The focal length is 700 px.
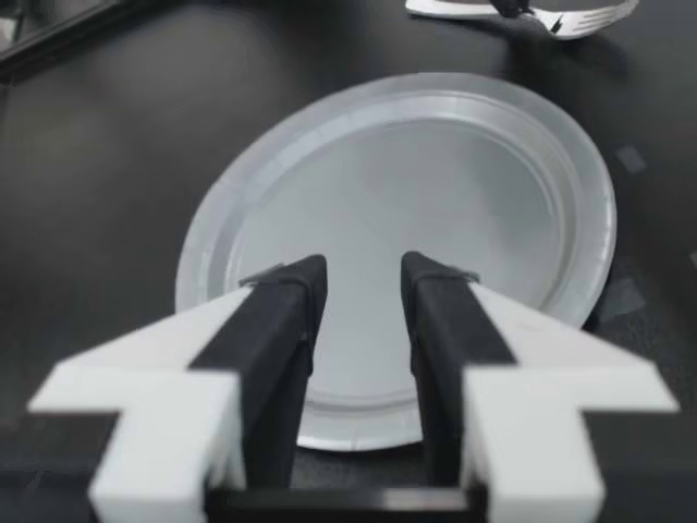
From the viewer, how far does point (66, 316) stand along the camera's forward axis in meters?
0.472

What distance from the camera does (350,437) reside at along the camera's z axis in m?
0.337

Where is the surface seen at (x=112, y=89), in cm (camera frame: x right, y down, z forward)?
(-21.4, -16.7, 63.7)

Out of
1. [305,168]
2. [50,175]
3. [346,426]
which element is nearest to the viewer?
[346,426]

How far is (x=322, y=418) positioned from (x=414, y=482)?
0.187ft

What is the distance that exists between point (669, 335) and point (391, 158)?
0.205 m

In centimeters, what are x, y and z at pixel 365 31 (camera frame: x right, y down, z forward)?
(1.6, -19.1, 55.1)

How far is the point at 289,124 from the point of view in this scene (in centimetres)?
48.7

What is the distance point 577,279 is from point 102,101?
470mm

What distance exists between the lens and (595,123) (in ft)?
1.346

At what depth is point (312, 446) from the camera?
340 millimetres

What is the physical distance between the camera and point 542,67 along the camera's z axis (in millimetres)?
455

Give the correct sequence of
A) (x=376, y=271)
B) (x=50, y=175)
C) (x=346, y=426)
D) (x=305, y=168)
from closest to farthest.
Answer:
(x=346, y=426), (x=376, y=271), (x=305, y=168), (x=50, y=175)

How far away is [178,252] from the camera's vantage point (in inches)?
18.58

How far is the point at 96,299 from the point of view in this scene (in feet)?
1.550

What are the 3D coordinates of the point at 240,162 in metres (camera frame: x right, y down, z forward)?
(-0.072, -0.075, 0.478)

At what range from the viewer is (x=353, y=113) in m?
0.478

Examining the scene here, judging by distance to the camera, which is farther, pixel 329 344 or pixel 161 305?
pixel 161 305

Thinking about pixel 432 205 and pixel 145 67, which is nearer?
pixel 432 205

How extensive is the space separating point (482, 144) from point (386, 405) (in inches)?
7.09

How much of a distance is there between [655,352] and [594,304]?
0.113ft

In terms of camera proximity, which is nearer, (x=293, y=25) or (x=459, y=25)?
(x=459, y=25)

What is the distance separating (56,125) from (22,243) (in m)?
0.146
